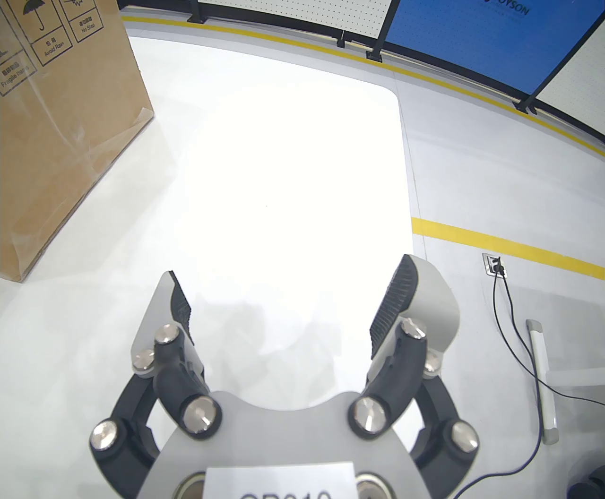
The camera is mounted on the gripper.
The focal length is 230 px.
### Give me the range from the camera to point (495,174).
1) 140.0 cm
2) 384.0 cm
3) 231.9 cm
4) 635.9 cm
1) 140.0 cm

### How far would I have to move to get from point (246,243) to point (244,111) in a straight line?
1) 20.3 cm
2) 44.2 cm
1) 20.3 cm

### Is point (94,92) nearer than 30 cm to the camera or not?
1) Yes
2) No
1) Yes

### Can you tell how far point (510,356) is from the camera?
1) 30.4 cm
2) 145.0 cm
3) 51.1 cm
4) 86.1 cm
4) 86.1 cm

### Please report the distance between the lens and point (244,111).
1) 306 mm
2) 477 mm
1) 306 mm

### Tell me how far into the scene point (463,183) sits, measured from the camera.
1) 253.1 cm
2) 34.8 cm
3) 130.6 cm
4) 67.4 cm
3) 130.6 cm

